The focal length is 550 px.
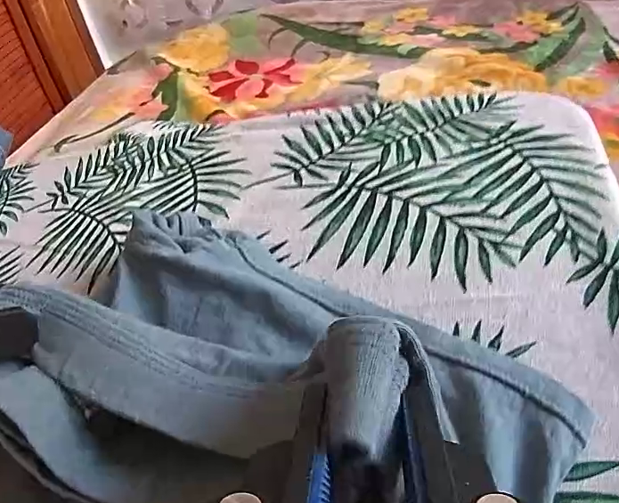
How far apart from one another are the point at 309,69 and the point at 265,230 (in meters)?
0.898

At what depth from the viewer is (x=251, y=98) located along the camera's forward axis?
1.065 m

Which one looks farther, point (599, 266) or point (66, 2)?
point (66, 2)

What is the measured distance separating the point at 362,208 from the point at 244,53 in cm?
102.9

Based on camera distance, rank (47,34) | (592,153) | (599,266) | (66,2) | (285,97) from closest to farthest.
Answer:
1. (599,266)
2. (592,153)
3. (285,97)
4. (47,34)
5. (66,2)

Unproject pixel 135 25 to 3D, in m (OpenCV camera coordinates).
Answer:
(-0.735, -0.929, 2.094)

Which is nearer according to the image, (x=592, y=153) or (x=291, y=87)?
(x=592, y=153)

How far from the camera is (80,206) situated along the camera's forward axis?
0.382m

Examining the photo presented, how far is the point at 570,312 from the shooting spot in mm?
207

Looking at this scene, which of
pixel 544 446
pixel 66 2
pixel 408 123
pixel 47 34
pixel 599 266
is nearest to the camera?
pixel 544 446

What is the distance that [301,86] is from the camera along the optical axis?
106.9cm

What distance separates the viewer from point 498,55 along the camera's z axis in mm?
981

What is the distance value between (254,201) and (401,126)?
0.103 m

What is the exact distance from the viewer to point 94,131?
3.403 feet

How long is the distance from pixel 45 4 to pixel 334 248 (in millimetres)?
2239

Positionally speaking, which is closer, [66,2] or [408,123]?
[408,123]

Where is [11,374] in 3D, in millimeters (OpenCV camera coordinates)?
(-98, 39, 159)

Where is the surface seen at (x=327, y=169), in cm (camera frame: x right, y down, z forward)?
(1.0, -4.8, 32.7)

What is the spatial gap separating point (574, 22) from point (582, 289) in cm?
104.0

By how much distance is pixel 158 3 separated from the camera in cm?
201.5

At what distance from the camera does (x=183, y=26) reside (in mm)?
2072

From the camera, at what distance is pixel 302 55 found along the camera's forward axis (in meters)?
1.175

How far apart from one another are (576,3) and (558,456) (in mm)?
1260
